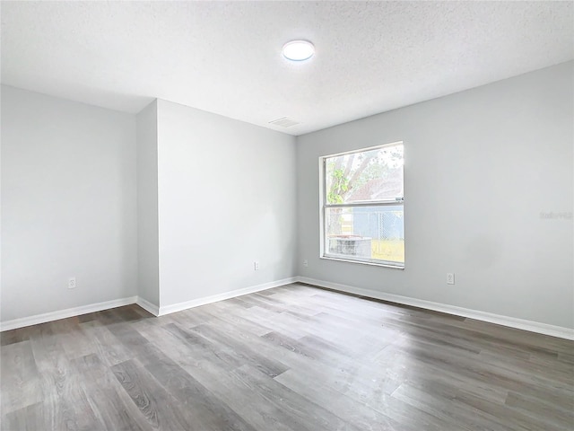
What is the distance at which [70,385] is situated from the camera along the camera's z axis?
198cm

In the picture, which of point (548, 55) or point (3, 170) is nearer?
point (548, 55)

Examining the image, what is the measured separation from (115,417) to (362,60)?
10.3 feet

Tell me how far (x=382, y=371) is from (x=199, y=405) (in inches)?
50.5

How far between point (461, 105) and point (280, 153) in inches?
102

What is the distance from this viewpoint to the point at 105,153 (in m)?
3.64

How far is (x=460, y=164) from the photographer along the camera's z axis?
10.6ft

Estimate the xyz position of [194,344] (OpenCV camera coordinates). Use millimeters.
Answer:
(-833, 1155, 2590)

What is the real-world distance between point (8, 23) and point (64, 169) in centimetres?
167

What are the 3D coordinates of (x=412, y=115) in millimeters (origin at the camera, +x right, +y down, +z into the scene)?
(1557, -1245, 3592)

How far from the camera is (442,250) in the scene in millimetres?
3369

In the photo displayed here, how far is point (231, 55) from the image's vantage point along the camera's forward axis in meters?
2.42

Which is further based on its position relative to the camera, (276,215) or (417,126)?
(276,215)

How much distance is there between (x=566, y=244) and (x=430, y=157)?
152 cm

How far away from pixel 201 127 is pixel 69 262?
7.35 ft

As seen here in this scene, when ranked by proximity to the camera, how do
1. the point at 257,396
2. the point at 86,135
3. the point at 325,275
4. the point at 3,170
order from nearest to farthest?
the point at 257,396 < the point at 3,170 < the point at 86,135 < the point at 325,275

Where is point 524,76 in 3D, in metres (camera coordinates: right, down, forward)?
(2.31, -1.35, 2.81)

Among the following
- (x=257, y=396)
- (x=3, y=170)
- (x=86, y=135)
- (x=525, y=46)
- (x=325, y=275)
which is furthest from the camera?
(x=325, y=275)

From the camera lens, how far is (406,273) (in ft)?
12.0

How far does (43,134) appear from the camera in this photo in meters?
3.20

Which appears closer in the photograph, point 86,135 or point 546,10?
point 546,10

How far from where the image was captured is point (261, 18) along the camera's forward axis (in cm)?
197

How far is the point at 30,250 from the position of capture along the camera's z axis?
10.2ft
